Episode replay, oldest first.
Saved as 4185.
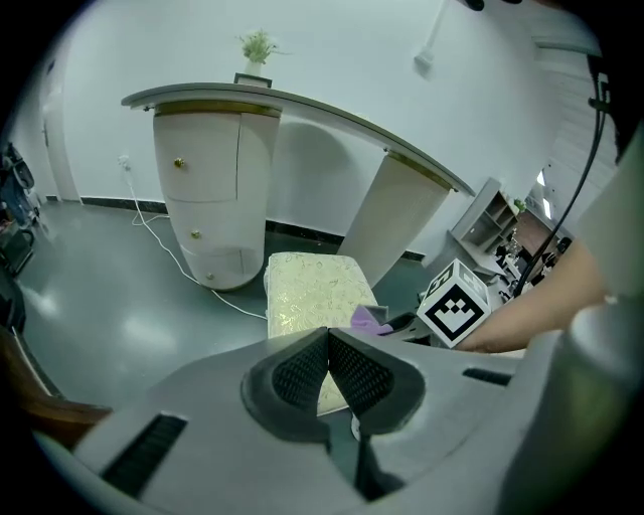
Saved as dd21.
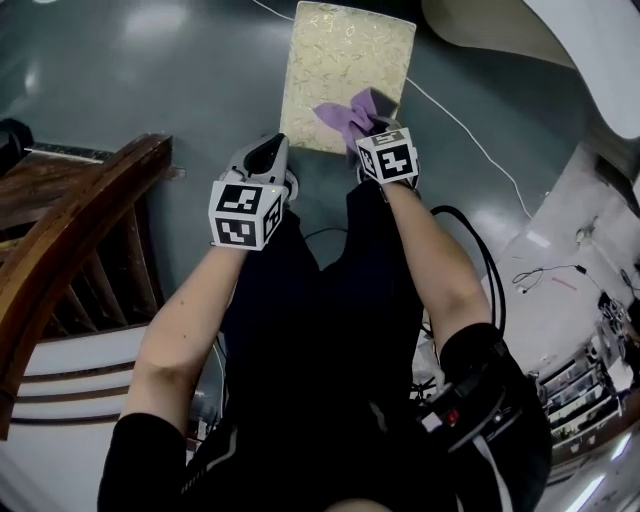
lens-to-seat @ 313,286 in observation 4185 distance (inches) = 13
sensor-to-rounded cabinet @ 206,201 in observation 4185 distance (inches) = 14
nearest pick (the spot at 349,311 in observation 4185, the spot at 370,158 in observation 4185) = spot at 349,311 in observation 4185
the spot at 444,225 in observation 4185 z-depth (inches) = 45
